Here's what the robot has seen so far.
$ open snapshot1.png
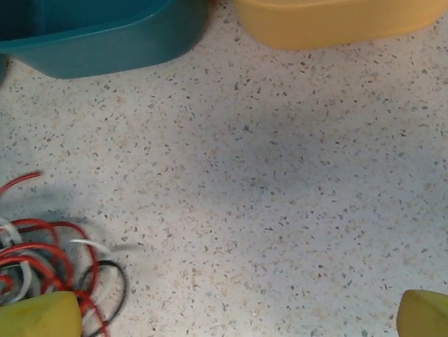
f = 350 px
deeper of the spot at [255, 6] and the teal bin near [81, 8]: the teal bin near [81, 8]
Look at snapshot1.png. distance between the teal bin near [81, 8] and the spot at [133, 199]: 16.1cm
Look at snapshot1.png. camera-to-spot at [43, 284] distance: 22.3cm
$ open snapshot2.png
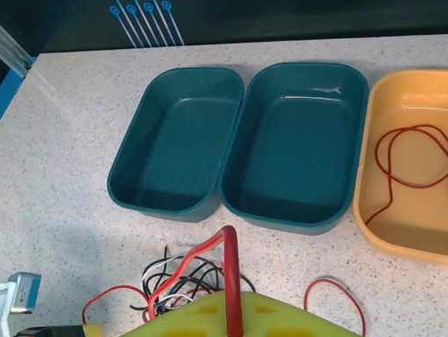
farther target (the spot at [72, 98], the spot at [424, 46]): the spot at [72, 98]
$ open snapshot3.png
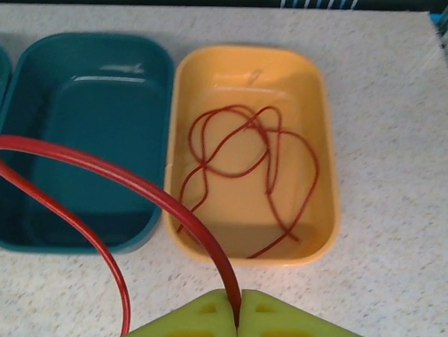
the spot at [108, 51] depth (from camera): 41.1cm
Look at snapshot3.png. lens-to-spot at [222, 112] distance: 43.2cm
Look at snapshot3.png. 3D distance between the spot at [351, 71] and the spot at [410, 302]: 30.1cm
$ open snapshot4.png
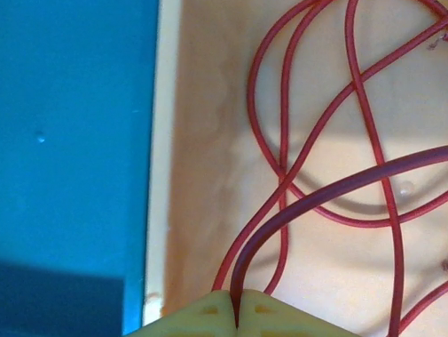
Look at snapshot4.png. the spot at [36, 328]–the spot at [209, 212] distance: 12.8cm
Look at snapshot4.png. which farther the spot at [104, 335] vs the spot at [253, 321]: the spot at [104, 335]
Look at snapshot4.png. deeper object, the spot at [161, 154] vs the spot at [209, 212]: the spot at [209, 212]
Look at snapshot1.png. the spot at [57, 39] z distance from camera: 19.8cm
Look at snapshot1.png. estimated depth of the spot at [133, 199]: 23.9cm
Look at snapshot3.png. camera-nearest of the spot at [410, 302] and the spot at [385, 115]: the spot at [410, 302]
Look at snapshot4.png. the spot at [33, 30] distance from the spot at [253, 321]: 16.0cm
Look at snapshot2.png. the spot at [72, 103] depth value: 69.9cm
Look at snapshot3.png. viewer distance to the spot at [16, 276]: 34.4cm
